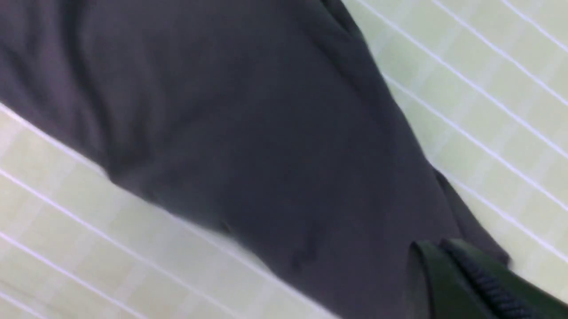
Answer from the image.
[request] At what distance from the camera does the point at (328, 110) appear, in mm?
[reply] 327 mm
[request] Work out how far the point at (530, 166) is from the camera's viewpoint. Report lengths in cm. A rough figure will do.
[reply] 35 cm
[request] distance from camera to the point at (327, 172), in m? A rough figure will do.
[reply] 0.33 m
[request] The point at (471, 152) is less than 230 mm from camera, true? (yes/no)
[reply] no
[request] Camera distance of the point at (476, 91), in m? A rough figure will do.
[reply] 0.35 m
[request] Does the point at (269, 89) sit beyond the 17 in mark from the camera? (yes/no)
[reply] no
